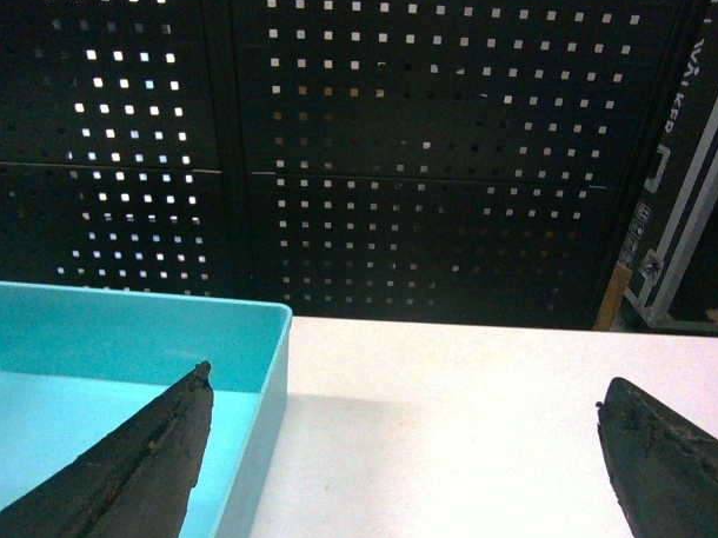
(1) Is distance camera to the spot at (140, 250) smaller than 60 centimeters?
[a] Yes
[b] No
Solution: b
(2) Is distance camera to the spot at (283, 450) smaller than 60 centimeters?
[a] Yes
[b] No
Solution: a
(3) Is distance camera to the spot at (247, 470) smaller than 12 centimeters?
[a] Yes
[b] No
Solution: b
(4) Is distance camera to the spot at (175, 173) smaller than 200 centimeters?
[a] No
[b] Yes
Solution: b
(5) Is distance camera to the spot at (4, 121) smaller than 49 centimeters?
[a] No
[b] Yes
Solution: a
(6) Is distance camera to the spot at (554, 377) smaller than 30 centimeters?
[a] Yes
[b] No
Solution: b
